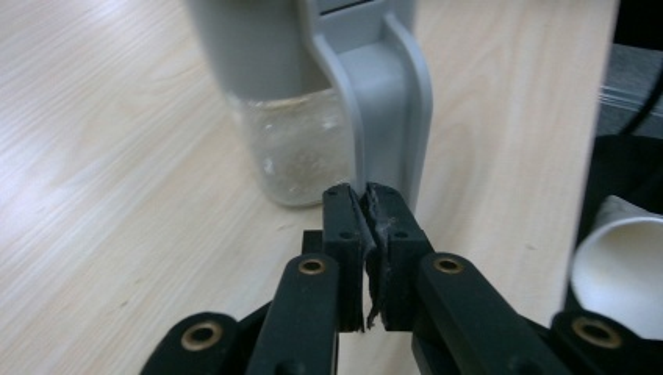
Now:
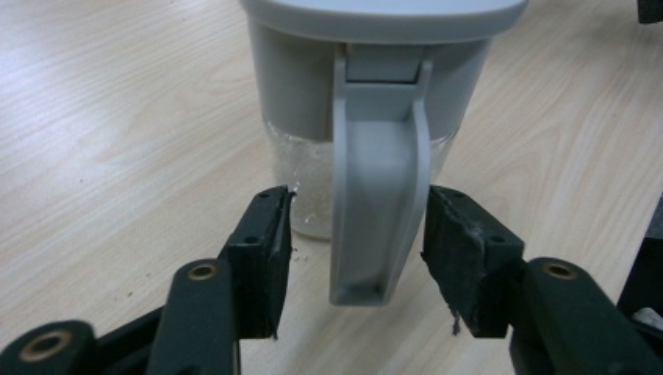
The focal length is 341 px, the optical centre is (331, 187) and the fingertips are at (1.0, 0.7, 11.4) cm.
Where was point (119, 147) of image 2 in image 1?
[73, 168]
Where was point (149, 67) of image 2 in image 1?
[82, 82]
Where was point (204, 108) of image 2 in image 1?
[151, 108]
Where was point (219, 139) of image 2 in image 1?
[176, 135]
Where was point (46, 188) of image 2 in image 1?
[4, 227]
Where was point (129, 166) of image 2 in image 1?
[88, 183]
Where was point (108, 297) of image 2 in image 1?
[102, 313]
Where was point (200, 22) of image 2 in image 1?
[124, 25]
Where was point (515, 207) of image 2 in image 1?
[475, 129]
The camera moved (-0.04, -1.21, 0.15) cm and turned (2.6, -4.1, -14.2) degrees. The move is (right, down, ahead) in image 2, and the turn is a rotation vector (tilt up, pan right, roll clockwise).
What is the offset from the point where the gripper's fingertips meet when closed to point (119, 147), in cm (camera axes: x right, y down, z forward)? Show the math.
Match in image 1: (73, 168)
Lens distortion: small
Without the rotation = (73, 168) rotated by (-2.6, 4.1, 14.2) degrees = (120, 127)
Shift in y = 127 - 147 = -20 px
Pixels from centre = 127 - 187 = -60 px
Depth = (focal length * move down - pixels from centre * move ahead) / shift = (341 * (-1.21) - (-60) * 0.15) / (-20) = (-412.61 - (-9)) / (-20) = -403.61 / (-20) = 20.2 cm
Right of the camera = (x - centre x) * depth / focal length = (119 - 331) * 20.2 / 341 = -12.6 cm
Down from the camera = (y - centre y) * depth / focal length = (147 - 187) * 20.2 / 341 = -2.4 cm
From the fingertips = (right, down, depth) - fingertips = (-12.6, -2.4, 20.2) - (1.0, 0.7, 11.4) = (-13.6, -3.1, 8.8) cm
Between the fingers? no
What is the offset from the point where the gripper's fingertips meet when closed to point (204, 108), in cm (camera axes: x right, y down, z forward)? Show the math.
Match in image 1: (151, 108)
Lens distortion: small
Without the rotation = (151, 108) rotated by (-2.6, 4.1, 14.2) degrees = (204, 89)
Shift in y = 89 - 108 = -19 px
Pixels from centre = 89 - 187 = -98 px
Depth = (focal length * move down - pixels from centre * move ahead) / shift = (341 * (-1.21) - (-98) * 0.15) / (-19) = (-412.61 - (-14.7)) / (-19) = -397.91 / (-19) = 20.9 cm
Right of the camera = (x - centre x) * depth / focal length = (204 - 331) * 20.9 / 341 = -7.8 cm
Down from the camera = (y - centre y) * depth / focal length = (108 - 187) * 20.9 / 341 = -4.8 cm
From the fingertips = (right, down, depth) - fingertips = (-7.8, -4.8, 20.9) - (1.0, 0.7, 11.4) = (-8.8, -5.5, 9.5) cm
Between the fingers? no
